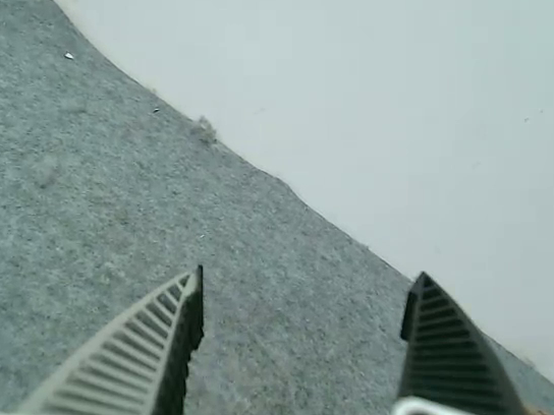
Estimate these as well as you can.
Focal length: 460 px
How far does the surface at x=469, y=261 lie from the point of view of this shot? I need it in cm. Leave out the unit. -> 47.4
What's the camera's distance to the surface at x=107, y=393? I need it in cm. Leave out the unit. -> 7.8
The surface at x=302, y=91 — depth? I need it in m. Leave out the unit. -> 0.453
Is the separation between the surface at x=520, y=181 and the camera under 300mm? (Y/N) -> N
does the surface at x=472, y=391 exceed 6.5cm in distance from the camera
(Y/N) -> Y
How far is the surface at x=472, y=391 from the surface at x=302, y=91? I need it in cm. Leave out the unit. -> 39.8
